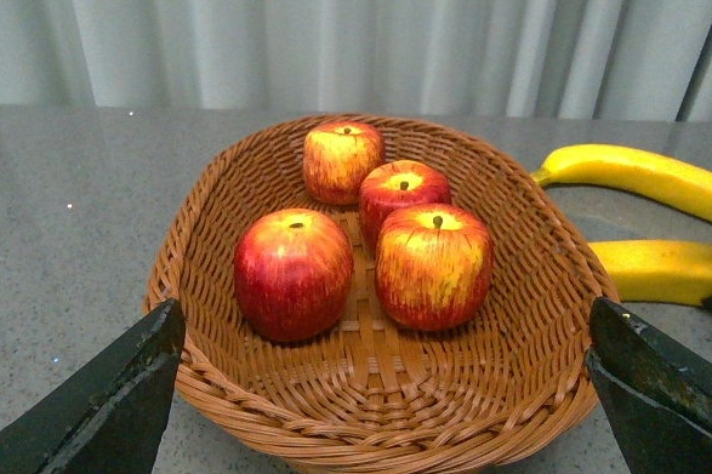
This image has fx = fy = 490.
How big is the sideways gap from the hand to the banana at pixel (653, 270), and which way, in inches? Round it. 8 right
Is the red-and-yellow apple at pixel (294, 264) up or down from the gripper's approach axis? down
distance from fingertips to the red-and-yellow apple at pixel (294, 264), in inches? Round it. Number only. 6
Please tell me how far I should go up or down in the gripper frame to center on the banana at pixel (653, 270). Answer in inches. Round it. 5 down
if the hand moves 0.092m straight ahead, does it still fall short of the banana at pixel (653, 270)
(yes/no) yes
